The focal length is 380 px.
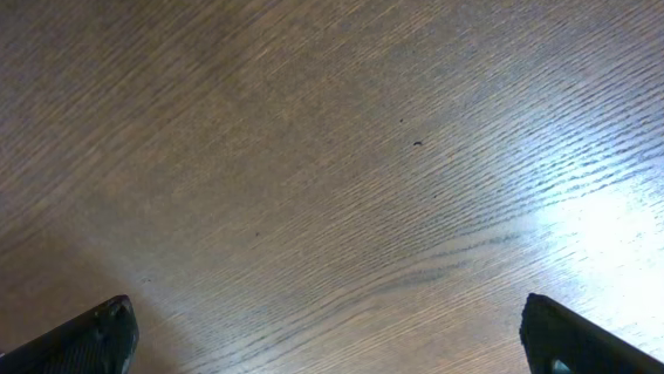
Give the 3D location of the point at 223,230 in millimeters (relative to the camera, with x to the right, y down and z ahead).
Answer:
(-67, 26, 231)

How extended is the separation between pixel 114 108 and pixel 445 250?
207mm

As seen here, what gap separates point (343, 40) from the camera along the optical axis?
0.186 meters

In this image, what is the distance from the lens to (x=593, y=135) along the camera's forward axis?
0.663 feet

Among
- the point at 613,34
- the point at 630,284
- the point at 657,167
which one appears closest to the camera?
the point at 613,34

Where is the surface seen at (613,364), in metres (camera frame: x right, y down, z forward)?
(0.047, 0.029, 0.065)

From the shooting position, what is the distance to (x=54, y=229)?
235 mm

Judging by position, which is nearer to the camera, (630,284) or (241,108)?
(241,108)

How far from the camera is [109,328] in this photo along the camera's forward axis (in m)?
0.085

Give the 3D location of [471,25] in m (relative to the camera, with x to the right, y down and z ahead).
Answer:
(0.067, -0.078, 0.182)

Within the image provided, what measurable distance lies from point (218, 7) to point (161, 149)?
0.084m

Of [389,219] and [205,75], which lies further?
[389,219]

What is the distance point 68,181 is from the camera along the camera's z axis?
221 millimetres

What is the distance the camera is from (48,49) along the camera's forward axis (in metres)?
0.191

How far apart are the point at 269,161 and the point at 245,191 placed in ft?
0.081

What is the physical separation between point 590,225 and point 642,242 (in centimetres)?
3.3

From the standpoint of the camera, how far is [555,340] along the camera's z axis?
8.0cm

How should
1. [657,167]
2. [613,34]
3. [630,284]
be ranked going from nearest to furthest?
[613,34] → [657,167] → [630,284]

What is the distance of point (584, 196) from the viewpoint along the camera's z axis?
0.708 feet

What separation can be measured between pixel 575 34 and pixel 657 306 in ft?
0.598

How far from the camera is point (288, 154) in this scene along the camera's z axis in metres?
0.211

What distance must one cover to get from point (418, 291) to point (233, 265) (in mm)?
119

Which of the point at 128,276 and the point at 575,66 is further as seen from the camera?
the point at 128,276
